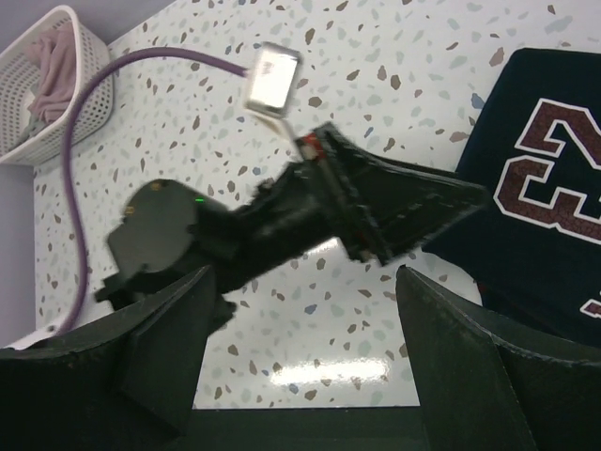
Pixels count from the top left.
**How far are you from the navy cloth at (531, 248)? Measure from the fingertips. (in metres) Roughly is fine. Tell me briefly.**
The navy cloth lies roughly 0.30 metres from the fingertips.

